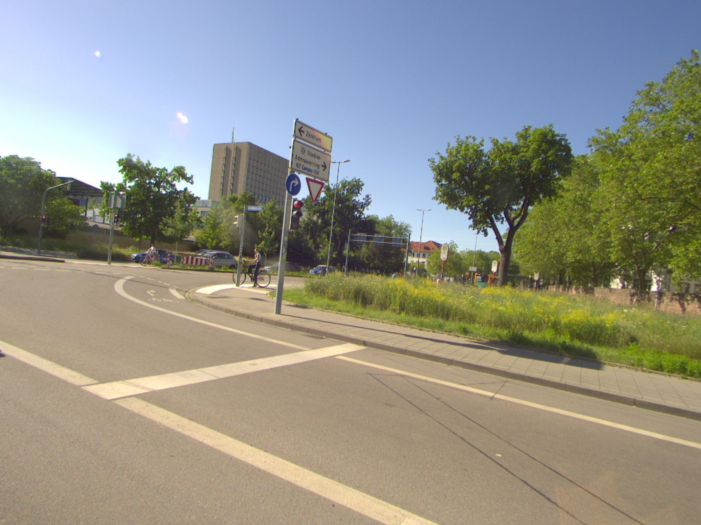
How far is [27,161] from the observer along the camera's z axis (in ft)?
129

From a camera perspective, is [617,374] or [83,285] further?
[83,285]

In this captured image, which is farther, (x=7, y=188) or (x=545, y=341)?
(x=7, y=188)

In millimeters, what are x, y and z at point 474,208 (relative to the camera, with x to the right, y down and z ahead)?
(7337, -3096, 26220)

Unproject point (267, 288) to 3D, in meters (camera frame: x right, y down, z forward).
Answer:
(-3.78, 1.16, 19.35)

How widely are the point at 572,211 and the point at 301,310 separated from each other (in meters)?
34.9

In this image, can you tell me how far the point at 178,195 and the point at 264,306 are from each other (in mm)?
46149

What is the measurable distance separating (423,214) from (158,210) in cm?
4312

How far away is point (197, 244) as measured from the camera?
72266 millimetres

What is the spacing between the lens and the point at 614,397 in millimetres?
7434

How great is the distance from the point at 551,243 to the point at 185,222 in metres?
43.4

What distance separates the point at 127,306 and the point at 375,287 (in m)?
8.28

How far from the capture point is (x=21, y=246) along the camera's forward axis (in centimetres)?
3910

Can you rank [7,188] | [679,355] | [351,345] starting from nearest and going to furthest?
[351,345], [679,355], [7,188]

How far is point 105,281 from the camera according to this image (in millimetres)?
15524

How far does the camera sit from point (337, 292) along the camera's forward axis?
1555cm

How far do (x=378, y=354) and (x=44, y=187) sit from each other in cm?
4097

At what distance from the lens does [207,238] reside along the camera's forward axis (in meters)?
60.9

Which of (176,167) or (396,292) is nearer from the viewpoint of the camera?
(396,292)

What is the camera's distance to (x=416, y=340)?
34.2 ft

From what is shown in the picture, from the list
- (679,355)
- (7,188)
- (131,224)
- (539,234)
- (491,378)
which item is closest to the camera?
(491,378)

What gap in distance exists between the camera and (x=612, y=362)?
10.1m

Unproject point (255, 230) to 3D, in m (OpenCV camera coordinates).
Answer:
(-15.08, -4.89, 67.91)
